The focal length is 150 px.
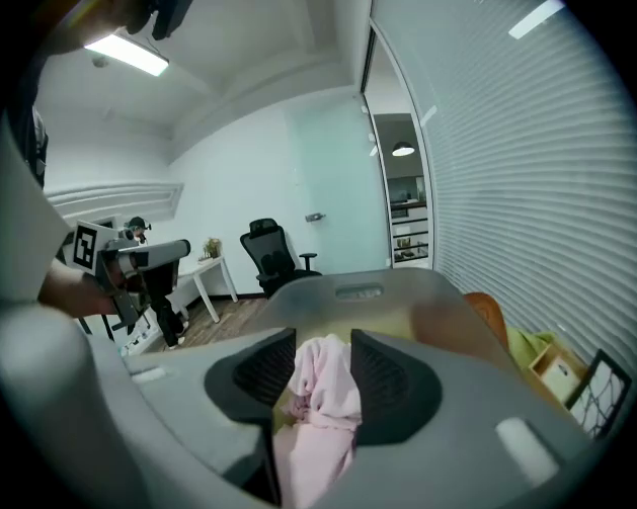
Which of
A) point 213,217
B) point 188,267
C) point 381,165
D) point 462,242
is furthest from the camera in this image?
point 213,217

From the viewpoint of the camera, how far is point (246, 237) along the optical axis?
1.532 meters

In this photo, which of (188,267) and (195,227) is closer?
(188,267)

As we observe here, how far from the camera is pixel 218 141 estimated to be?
164.7 cm

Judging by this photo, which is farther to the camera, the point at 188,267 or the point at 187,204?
the point at 187,204

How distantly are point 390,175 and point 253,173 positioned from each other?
5.895 ft

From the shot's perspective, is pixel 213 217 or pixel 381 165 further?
pixel 213 217

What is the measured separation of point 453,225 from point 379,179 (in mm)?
1208

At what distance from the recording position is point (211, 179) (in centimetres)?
184.3

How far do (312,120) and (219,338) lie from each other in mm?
2803

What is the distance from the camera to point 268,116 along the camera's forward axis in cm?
147.8

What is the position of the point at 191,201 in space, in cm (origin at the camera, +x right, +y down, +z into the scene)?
(-206.3, -85.8, 200.5)

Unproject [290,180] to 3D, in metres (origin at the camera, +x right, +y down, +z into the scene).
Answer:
(-0.340, -0.885, 1.709)

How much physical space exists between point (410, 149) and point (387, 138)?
0.364m

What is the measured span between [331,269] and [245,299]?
5.132 feet

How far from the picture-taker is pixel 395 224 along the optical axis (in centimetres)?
198.2

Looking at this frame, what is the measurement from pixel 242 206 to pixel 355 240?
1560mm

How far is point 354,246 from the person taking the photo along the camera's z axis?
6.018 ft

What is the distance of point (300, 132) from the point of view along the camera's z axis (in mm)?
1500

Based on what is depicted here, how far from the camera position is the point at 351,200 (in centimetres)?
167.3

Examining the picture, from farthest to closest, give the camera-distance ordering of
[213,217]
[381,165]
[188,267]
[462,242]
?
1. [213,217]
2. [188,267]
3. [381,165]
4. [462,242]

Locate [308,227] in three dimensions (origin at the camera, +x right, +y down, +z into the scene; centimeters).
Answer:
(-12.5, -33.6, 185.4)

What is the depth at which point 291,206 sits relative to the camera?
1809mm
